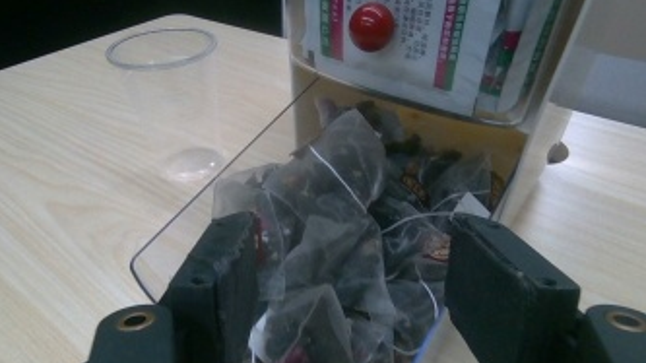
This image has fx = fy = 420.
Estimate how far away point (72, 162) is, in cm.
34.2
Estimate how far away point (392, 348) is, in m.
0.175
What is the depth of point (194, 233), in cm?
19.7
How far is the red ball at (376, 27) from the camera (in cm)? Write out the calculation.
Physical size ≈ 1.7 cm
Edge pixels: (350, 27), (394, 27)
Size in the image = 394 − 350 = 44 px
Depth = focal length × physical size / size in the image = 420 × 1.7 / 44 = 16.2 cm
